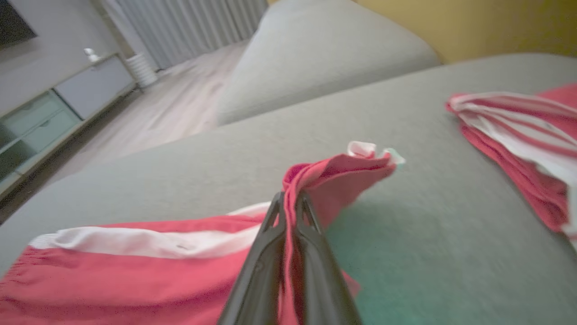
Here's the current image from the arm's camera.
- measured depth of the red cloth located at (135, 280): 15.6 cm
- viewer distance to pixel (332, 132): 26.2 cm
- 3D dist pixel (410, 150) to the red cloth located at (135, 280): 25.0 cm
- nearer of pixel (410, 150) and pixel (203, 159): pixel (410, 150)
- distance camera to pixel (380, 258): 14.9 cm
- pixel (166, 72) depth estimate: 330.4 cm
- pixel (380, 258) → pixel (332, 132) length: 15.8 cm
- pixel (203, 159) ↔ pixel (150, 185) distance: 7.8 cm
